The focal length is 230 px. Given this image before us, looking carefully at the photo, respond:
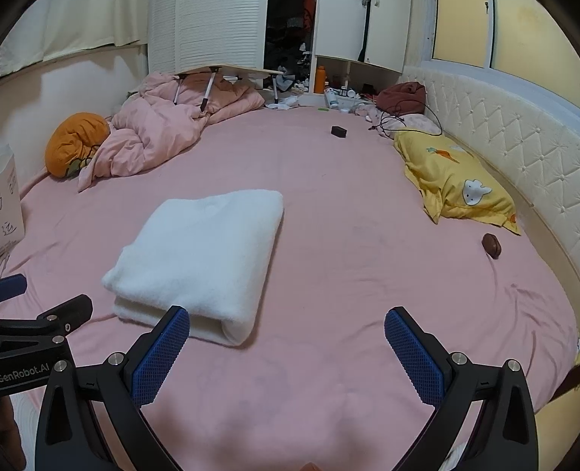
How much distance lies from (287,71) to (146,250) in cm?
154.3

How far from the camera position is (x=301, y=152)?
2.414 feet

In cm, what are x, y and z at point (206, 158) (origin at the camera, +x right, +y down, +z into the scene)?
(-26.3, -24.3, 67.3)

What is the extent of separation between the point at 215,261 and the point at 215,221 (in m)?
0.10

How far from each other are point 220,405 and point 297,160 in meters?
0.65

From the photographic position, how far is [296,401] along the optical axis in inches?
8.29

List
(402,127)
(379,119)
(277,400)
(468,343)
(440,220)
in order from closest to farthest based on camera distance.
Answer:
(277,400)
(468,343)
(440,220)
(402,127)
(379,119)

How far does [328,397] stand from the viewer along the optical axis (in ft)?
0.71

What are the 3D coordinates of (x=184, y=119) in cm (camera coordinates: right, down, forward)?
(-38.5, -43.2, 71.7)

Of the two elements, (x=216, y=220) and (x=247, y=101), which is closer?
(x=216, y=220)

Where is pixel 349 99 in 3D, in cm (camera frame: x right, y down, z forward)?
(42.3, -95.9, 140.6)

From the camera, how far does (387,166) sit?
723 millimetres

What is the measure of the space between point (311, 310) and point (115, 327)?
0.29m

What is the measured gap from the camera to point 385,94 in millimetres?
1113

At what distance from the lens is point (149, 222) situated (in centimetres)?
36.2

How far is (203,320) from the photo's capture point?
0.28 metres

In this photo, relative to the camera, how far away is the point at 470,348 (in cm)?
25.2

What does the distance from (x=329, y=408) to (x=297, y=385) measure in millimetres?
47

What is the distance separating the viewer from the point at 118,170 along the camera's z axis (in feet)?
1.87

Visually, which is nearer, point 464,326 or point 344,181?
point 464,326

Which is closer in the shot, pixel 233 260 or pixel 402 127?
pixel 233 260

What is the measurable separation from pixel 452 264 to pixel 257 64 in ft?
5.18

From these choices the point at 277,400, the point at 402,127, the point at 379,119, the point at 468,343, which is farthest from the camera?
the point at 379,119
